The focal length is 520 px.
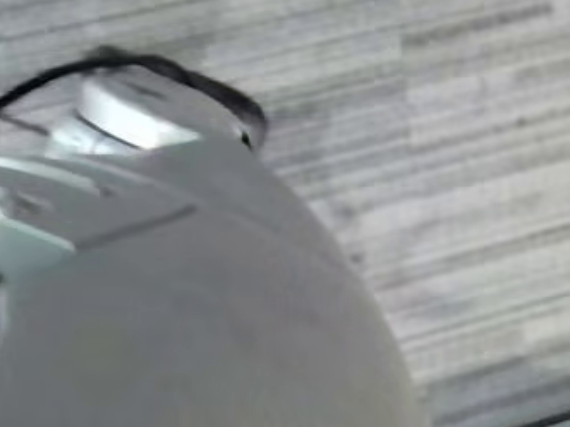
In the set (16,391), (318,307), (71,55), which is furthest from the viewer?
(71,55)

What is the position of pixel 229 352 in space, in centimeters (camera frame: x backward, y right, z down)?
(-9.1, -1.0, 2.5)

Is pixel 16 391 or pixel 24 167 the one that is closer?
pixel 16 391

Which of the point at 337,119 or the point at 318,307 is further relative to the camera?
the point at 337,119

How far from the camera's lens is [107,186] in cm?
12.6

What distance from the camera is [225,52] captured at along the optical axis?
592 mm

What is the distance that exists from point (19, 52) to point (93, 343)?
0.561 metres

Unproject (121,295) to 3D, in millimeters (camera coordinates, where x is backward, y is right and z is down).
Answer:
(-91, -29, 15)

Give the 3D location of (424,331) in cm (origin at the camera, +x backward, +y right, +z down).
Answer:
(-71.0, 19.6, 16.4)

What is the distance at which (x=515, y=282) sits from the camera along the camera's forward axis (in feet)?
2.368

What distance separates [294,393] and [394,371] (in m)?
0.043

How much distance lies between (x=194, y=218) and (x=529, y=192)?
2.231 feet

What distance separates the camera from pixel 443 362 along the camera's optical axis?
725mm

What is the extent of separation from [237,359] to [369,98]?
0.575m

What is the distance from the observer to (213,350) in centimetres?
8.9

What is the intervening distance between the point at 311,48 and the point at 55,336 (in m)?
0.569

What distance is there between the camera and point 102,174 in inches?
5.22

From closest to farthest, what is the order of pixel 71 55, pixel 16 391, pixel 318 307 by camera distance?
pixel 16 391, pixel 318 307, pixel 71 55

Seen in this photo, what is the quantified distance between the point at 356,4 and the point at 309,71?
84 millimetres

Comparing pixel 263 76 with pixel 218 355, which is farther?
pixel 263 76

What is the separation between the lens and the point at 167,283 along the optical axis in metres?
0.098

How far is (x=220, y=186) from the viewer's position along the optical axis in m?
0.148

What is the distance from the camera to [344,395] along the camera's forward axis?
10.2cm
